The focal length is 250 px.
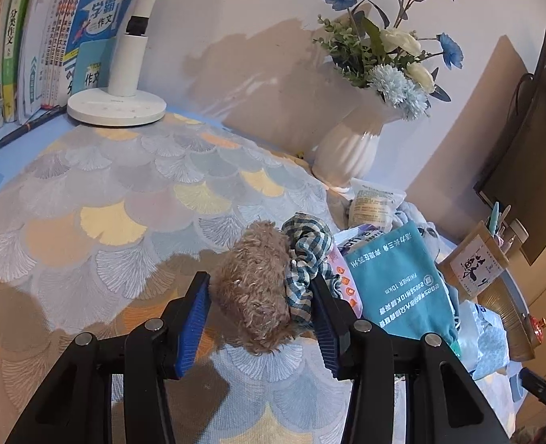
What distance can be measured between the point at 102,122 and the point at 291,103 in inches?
11.76

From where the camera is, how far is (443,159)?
464 millimetres

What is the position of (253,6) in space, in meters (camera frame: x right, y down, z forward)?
(-0.023, -0.332, 0.272)

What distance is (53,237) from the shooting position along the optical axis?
0.118 m

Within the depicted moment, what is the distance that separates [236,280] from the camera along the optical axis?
0.334 ft

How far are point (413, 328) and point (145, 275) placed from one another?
202 mm

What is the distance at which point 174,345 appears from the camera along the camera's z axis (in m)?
0.068

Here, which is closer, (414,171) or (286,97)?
(286,97)

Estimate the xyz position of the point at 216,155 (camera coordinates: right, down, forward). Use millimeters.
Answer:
(-67, -80, 285)

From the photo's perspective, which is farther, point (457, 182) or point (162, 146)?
point (457, 182)

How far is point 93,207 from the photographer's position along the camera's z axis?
15.3 cm

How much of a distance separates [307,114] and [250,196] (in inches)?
9.10

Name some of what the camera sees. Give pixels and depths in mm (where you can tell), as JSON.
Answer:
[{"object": "blue book", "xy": [98, 27]}, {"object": "teal pouch", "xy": [399, 283], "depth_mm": 180}, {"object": "checked scrunchie", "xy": [306, 251], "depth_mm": 118}, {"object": "fan-patterned tablecloth", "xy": [107, 203], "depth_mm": 163}, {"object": "fuzzy brown toy", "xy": [255, 288], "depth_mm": 100}]

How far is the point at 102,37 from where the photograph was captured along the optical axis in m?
0.227

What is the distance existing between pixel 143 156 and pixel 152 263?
0.435 feet

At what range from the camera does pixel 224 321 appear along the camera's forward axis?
147 millimetres

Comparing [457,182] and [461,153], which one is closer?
[461,153]

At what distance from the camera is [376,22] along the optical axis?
258 mm
